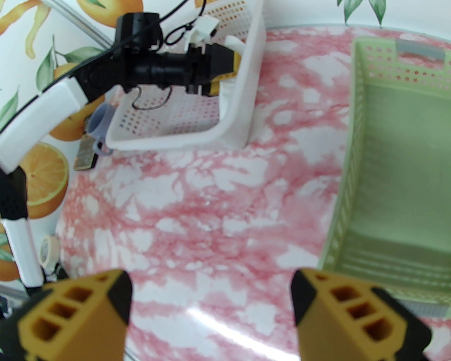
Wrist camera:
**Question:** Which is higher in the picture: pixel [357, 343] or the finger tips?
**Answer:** the finger tips

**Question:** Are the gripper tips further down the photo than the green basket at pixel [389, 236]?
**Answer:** yes

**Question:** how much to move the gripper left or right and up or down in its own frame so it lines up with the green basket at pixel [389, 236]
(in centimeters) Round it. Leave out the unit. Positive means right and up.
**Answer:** (19, -7)

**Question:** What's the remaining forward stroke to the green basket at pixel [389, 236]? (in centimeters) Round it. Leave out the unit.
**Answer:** 8

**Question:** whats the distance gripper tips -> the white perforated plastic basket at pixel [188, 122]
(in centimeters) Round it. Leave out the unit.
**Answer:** 38

